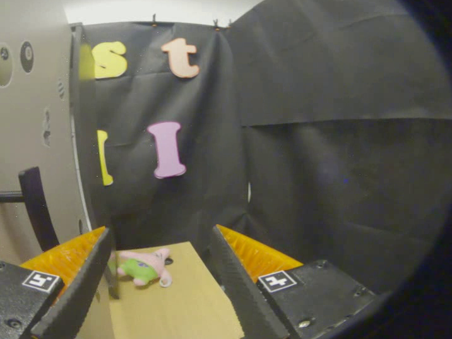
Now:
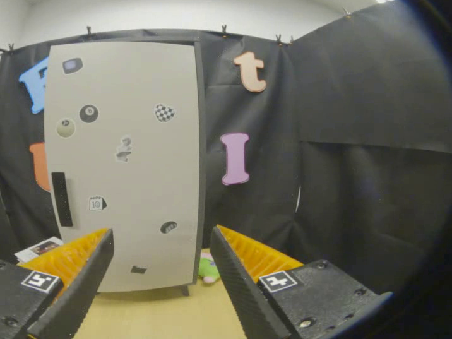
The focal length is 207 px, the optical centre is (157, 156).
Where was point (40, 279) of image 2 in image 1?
on the gripper
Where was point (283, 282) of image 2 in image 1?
on the gripper
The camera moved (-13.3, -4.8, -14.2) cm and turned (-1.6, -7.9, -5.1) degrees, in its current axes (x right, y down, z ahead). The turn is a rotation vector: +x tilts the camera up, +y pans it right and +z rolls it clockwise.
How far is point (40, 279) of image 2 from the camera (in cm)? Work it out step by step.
In image 1: it moves with the camera, so can't triangulate
Depth by eye ≈ 6.7 cm
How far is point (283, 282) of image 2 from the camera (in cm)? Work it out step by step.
In image 1: it moves with the camera, so can't triangulate
Depth by eye ≈ 6.4 cm
